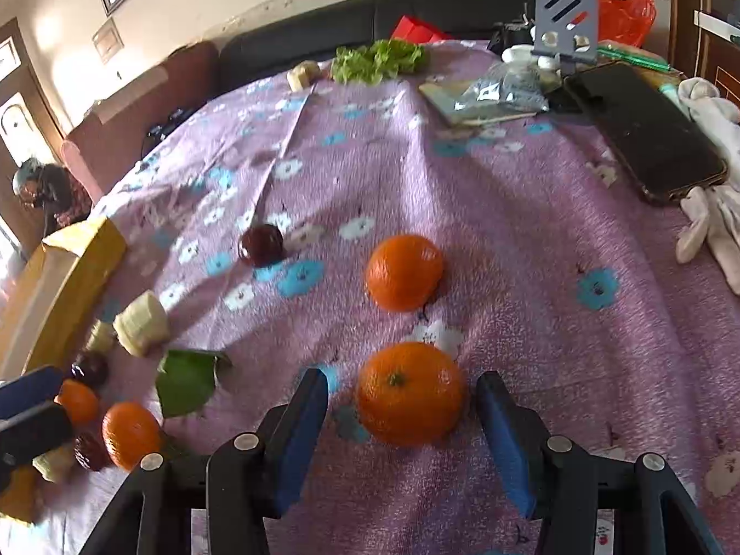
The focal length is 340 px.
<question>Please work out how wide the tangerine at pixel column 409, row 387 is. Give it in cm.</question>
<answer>3.7 cm</answer>
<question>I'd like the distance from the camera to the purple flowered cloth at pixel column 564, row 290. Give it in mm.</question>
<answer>141 mm</answer>
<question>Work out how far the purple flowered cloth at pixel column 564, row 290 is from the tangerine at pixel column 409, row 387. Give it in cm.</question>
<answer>8.8 cm</answer>
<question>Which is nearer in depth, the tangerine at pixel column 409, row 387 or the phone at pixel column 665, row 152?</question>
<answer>the tangerine</answer>
